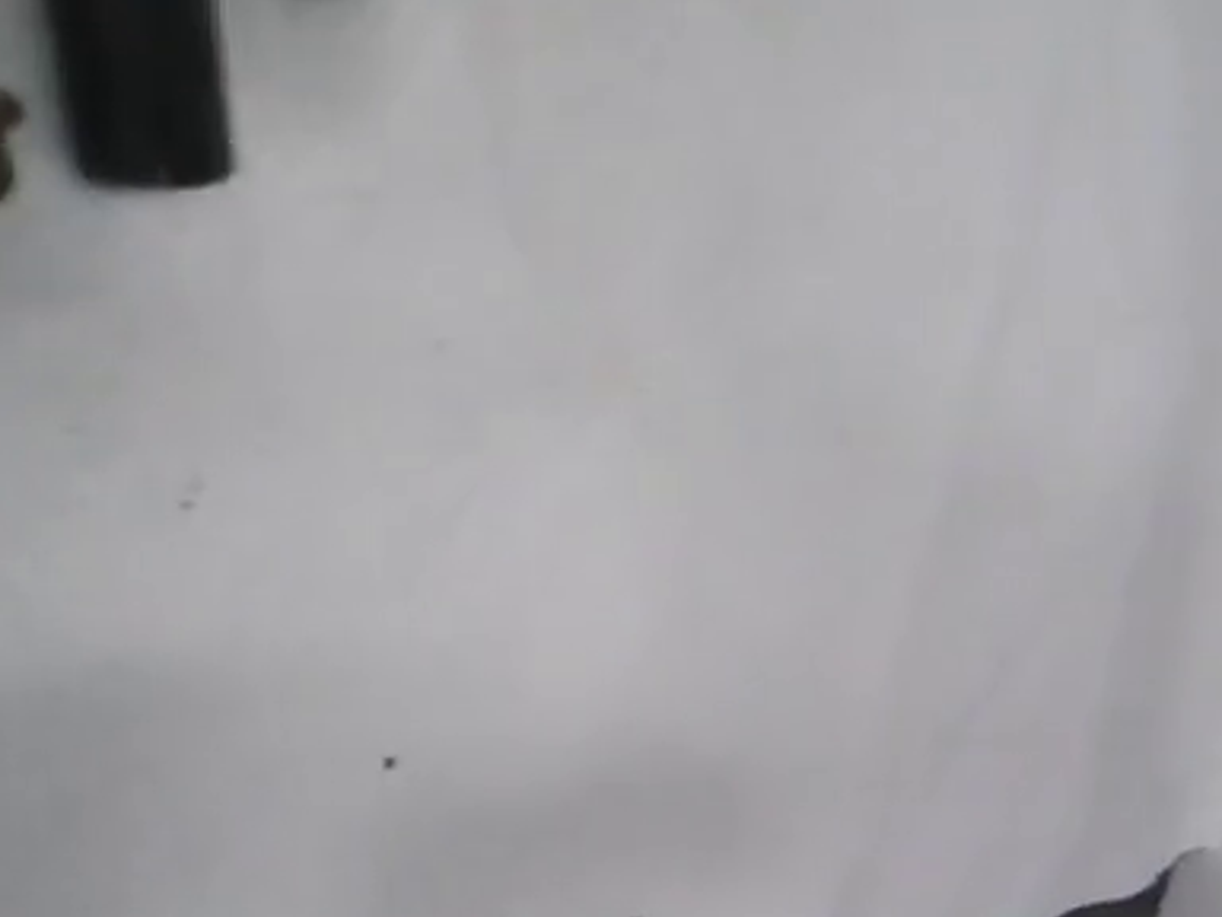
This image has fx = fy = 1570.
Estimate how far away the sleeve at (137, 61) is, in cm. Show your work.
Physical size: about 1.6 cm
Endpoints: (55, 70), (220, 53)
Apparent size = sqrt((220 - 55)^2 + (70 - 53)^2) = 166 px
Distance = focal length * physical size / apparent size = 1570 * 1.6 / 166 = 15.1 cm
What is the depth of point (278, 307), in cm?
19.3
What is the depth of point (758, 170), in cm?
25.3
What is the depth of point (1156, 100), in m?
0.346
